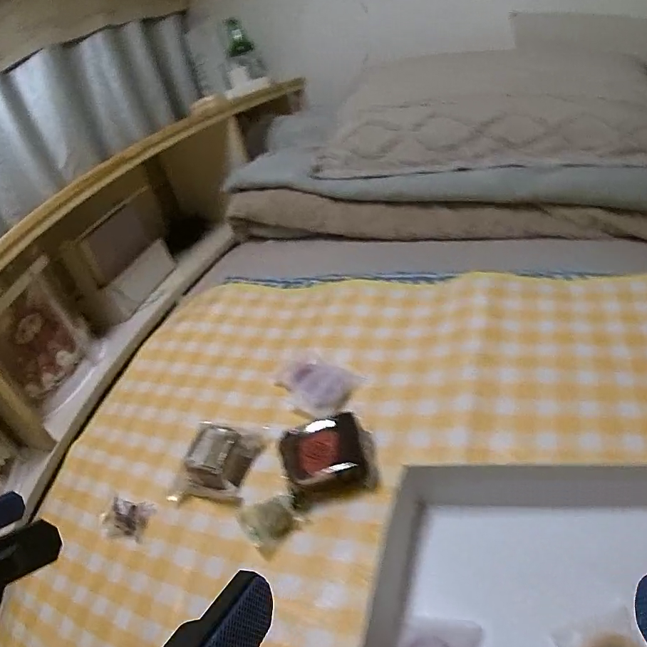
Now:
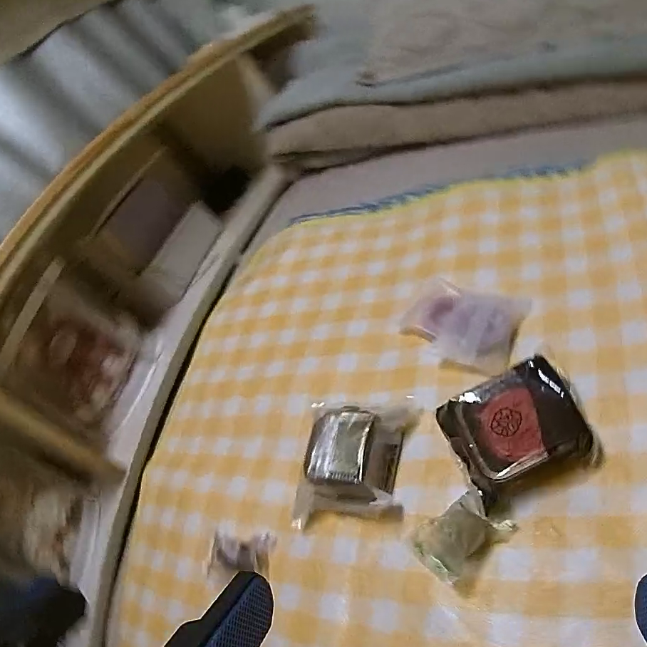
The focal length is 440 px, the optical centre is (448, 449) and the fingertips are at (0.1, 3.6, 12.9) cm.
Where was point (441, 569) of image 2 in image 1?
[256, 541]
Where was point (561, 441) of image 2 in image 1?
[346, 467]
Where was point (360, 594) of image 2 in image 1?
[202, 551]
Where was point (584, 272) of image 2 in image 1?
[411, 360]
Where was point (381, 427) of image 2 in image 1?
[241, 444]
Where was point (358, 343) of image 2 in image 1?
[244, 385]
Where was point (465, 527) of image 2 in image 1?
[274, 513]
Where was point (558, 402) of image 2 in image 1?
[351, 443]
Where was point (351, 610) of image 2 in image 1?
[194, 561]
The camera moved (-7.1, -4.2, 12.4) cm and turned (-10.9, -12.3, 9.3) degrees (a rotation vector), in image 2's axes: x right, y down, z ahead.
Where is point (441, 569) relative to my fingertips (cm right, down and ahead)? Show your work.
Same point in image 1: (256, 541)
Lens distortion: too large to triangulate
Depth by eye ≈ 23.5 cm
Right of the camera ≈ -0.4 cm
Down from the camera ≈ 6.6 cm
Offset = (right, down, depth) − fingertips = (-0.4, 6.6, 23.5) − (0.1, 3.6, 12.9) = (-0.5, 3.0, 10.6) cm
Would closing now pinch that exact spot? no
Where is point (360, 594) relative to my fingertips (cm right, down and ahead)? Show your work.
Same point in image 1: (202, 551)
Lens distortion: too large to triangulate
Depth by eye ≈ 26.0 cm
Right of the camera ≈ -5.5 cm
Down from the camera ≈ 9.1 cm
Offset = (right, down, depth) − fingertips = (-5.5, 9.1, 26.0) − (0.1, 3.6, 12.9) = (-5.6, 5.5, 13.1) cm
Would closing now pinch that exact spot? no
